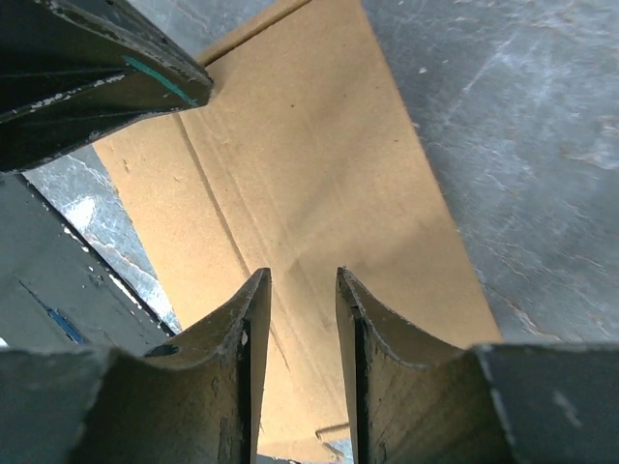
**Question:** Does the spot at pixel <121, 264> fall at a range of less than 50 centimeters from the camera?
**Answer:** Yes.

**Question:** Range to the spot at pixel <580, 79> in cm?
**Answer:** About 16.9 centimeters.

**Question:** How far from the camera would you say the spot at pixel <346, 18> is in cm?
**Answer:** About 14.1 centimeters.

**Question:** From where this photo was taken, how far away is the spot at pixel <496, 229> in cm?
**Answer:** About 18.9 centimeters.

